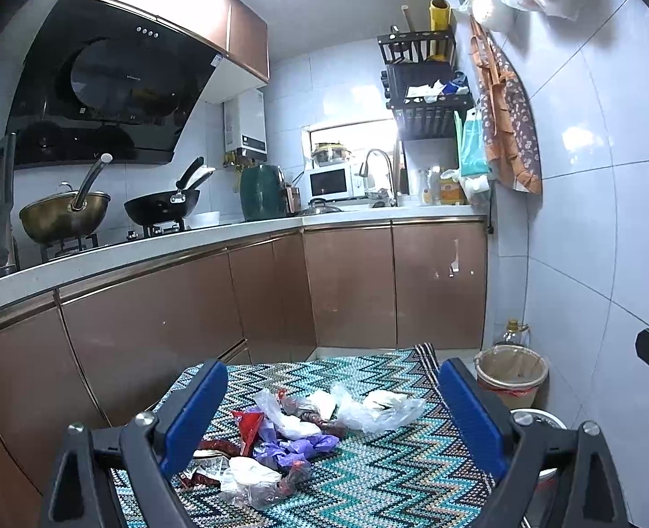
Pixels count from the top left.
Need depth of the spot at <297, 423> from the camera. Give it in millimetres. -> Approximately 353 millimetres.
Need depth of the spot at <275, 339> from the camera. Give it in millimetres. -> Approximately 1098 millimetres.
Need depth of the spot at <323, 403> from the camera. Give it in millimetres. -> Approximately 433 millimetres.
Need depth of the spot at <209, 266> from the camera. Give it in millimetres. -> Approximately 764 millimetres.
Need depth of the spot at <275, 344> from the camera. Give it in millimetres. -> Approximately 1087 millimetres.
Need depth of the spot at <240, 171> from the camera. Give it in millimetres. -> Approximately 1755 millimetres.
